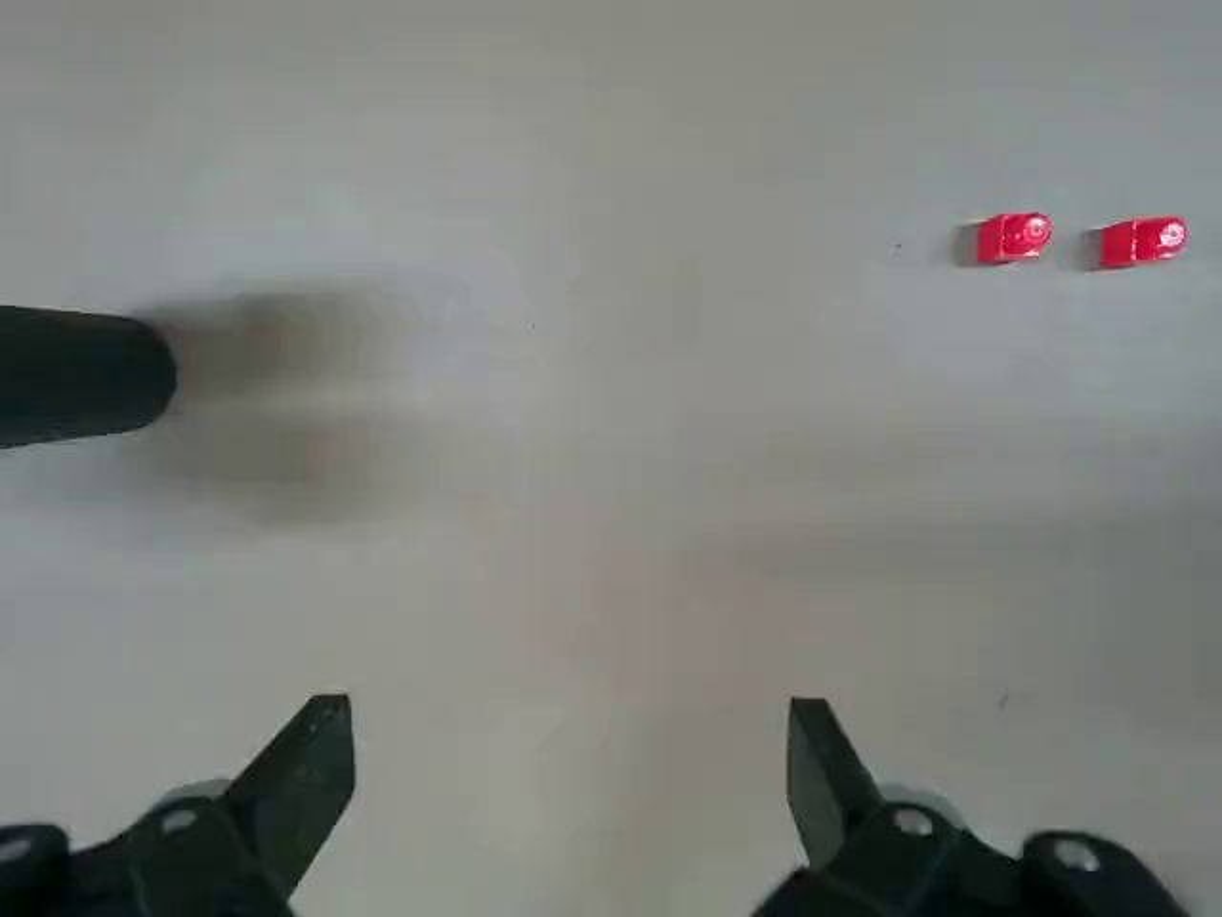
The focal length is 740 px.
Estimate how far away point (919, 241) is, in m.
0.59
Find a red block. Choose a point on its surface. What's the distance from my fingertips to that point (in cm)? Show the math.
Where the fingertips would meet: at (575, 709), depth ≈ 15.6 cm
Red block: at (1012, 237), depth ≈ 54.6 cm
Forward = object depth - fingertip depth = 54.6 - 15.6 = 39.0 cm
Right of the fingertips ≈ 30.4 cm
Down from the fingertips ≈ -22.2 cm
Total distance = sqrt(forward^2 + right^2 + down^2) = sqrt(39.0^2 + 30.4^2 + (-22.2)^2) = 54.2 cm
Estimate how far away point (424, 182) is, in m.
0.59
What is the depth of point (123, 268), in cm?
60.3
